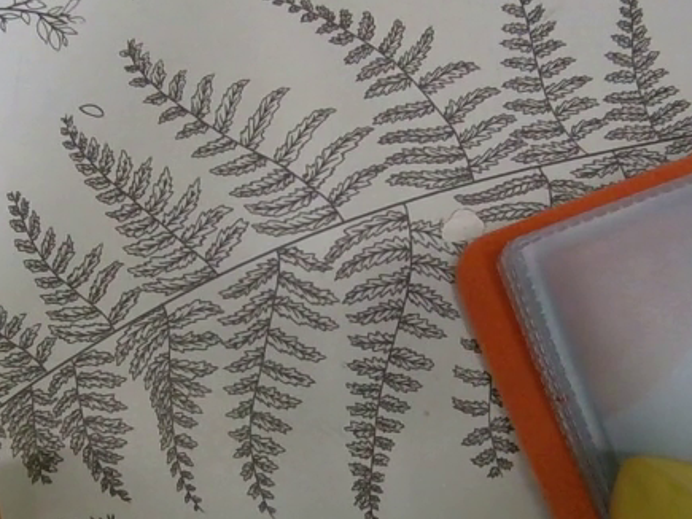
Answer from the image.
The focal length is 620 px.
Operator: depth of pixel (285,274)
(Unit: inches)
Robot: 4.4 inches
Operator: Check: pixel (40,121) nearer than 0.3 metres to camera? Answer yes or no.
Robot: yes
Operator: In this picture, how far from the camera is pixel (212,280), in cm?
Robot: 11.2 centimetres
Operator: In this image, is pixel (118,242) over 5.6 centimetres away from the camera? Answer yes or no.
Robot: yes
